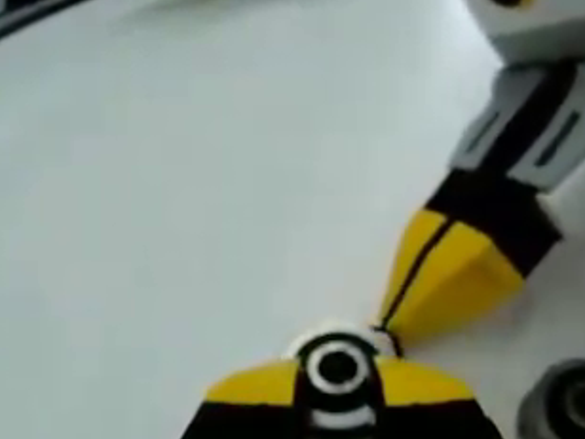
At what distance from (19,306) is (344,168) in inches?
7.91

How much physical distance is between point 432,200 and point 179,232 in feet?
0.416

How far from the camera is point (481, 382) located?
0.434 ft

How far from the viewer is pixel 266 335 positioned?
15.9 centimetres

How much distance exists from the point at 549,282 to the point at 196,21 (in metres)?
0.536

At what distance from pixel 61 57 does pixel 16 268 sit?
1.387 feet

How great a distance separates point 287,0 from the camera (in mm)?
568

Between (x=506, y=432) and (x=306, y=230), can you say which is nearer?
(x=506, y=432)

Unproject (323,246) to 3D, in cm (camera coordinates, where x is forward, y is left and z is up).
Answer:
(19.2, -1.5, -1.3)

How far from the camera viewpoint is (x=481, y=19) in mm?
144

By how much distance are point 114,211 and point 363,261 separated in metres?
0.145

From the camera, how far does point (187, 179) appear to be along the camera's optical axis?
240 millimetres

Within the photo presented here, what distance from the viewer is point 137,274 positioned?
0.616ft

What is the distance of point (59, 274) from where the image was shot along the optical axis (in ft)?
0.619

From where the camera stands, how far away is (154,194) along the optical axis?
23.2cm

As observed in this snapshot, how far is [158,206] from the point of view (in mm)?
224

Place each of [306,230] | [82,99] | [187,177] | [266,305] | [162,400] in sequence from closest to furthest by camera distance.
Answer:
[162,400] < [266,305] < [306,230] < [187,177] < [82,99]

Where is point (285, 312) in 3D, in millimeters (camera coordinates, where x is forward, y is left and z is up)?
(167, 3, -39)

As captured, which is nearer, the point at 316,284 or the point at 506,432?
the point at 506,432

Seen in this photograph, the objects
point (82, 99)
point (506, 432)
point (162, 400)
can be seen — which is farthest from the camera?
point (82, 99)

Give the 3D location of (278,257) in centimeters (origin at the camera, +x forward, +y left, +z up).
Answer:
(19.0, 0.7, -1.8)

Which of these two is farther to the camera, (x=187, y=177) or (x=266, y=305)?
(x=187, y=177)

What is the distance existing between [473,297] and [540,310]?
5.7cm
